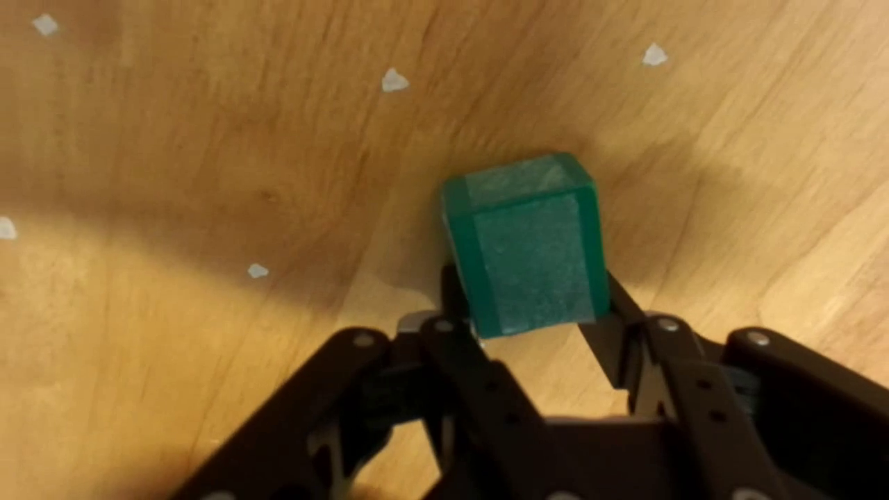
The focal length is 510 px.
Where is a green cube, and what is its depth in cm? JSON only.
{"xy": [535, 253], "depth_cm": 13.2}
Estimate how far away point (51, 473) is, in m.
0.20
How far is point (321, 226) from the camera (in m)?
0.16
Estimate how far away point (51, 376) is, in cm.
17.7
